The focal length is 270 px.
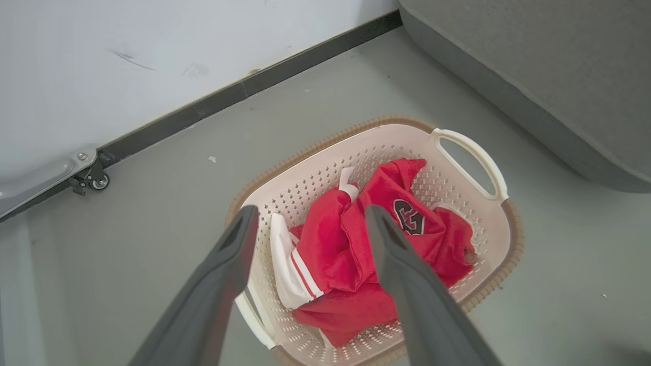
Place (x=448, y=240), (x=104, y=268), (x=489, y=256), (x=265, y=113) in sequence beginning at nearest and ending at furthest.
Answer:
1. (x=489, y=256)
2. (x=448, y=240)
3. (x=104, y=268)
4. (x=265, y=113)

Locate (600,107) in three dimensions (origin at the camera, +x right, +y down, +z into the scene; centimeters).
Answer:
(34.5, -9.5, 32.8)

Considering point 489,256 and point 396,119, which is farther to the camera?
point 396,119

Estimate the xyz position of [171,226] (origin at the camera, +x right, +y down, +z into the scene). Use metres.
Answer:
(-0.269, 0.077, 0.462)

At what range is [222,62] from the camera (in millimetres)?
504

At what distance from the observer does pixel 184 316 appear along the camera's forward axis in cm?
6.0

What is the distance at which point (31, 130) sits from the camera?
403 millimetres

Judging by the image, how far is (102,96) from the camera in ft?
1.412

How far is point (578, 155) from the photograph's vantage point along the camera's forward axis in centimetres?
39.5

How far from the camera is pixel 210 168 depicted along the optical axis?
51.5 centimetres

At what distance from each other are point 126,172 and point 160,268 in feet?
0.736

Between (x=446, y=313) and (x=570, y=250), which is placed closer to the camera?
(x=446, y=313)

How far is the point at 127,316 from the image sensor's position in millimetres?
398

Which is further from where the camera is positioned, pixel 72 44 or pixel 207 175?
pixel 207 175

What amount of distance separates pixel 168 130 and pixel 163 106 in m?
0.057

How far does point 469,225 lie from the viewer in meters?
0.343

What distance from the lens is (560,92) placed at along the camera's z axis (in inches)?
14.15

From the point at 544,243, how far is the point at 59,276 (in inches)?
31.35

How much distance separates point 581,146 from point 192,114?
0.672 meters

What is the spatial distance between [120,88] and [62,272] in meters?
0.331

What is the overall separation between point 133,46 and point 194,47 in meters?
0.093

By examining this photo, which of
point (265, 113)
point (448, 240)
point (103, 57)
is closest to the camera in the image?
point (448, 240)

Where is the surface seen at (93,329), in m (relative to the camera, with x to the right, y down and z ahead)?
(-0.355, 0.226, 0.390)
